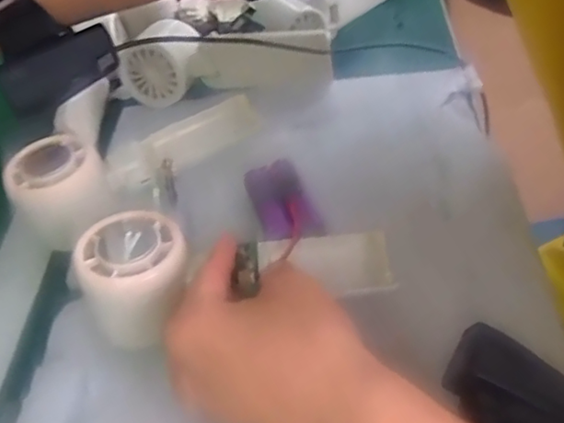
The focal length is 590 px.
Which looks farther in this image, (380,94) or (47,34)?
(380,94)

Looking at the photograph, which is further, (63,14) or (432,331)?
(63,14)

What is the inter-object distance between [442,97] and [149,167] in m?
0.218

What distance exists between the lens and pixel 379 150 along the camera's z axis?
1.314 ft

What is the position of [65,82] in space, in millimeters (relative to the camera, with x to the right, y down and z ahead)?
(-129, -78, 358)

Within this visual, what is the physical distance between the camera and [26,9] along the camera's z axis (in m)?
0.341

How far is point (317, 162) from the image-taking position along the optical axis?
0.394 metres

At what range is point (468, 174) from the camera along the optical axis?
364mm

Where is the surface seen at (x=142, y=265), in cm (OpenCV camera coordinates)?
(-7.0, 2.7, 29.7)

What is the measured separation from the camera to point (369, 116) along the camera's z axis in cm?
43.0

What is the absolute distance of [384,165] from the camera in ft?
1.263

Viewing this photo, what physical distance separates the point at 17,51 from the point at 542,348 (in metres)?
0.328

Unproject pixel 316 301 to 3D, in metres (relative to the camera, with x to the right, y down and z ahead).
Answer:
(0.014, 0.036, 0.233)

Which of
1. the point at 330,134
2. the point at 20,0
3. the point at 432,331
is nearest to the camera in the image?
the point at 432,331

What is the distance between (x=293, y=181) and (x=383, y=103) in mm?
113

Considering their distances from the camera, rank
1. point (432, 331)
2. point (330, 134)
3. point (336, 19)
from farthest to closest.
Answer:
point (336, 19) → point (330, 134) → point (432, 331)

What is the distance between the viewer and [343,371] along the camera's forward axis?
8.41 inches

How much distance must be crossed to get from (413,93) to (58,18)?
0.252 m

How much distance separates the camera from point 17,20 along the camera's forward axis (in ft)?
1.116

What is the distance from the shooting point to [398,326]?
0.298 meters

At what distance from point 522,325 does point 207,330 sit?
0.155 meters

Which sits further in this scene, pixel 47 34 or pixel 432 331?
pixel 47 34
